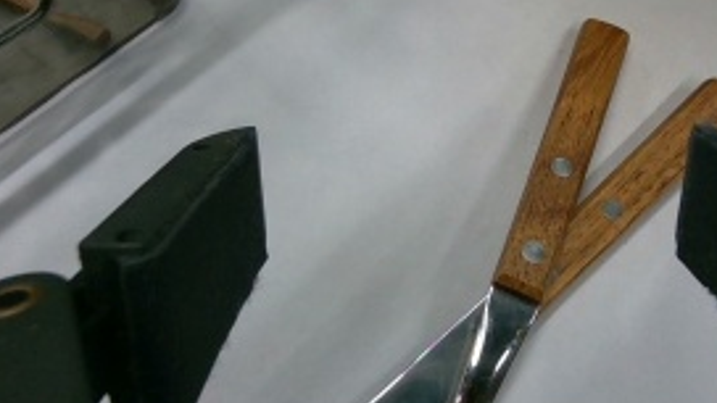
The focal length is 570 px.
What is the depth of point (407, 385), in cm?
14.1
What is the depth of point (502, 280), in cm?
14.1
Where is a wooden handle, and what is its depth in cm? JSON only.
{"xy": [560, 164], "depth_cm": 15.9}
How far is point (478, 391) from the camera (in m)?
0.144
